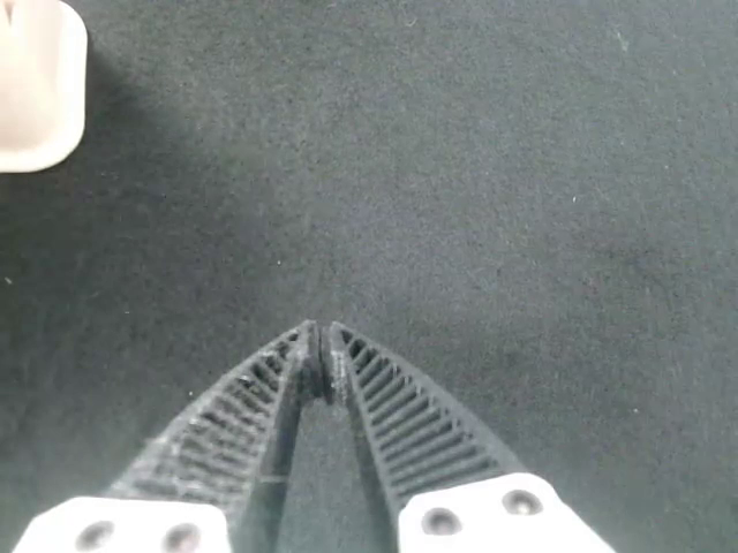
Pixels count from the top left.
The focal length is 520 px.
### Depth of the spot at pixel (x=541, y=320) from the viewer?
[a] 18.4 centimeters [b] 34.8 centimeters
a

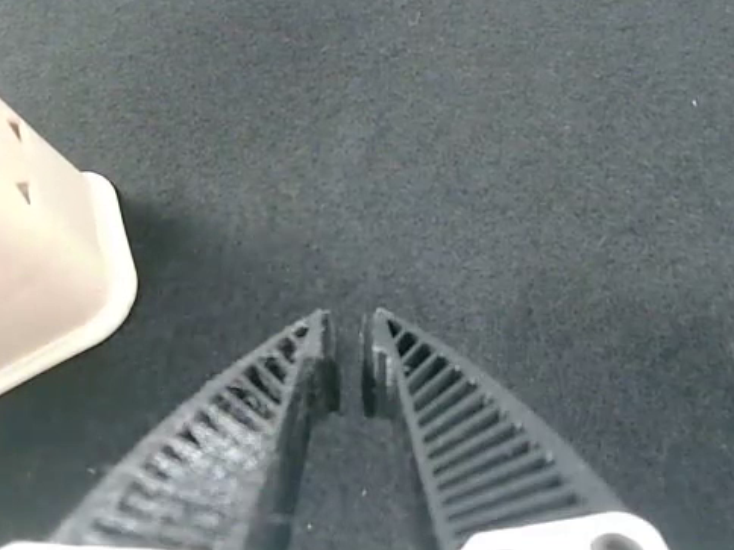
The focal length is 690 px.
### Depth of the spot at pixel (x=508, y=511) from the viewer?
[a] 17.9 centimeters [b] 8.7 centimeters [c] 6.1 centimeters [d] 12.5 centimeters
b

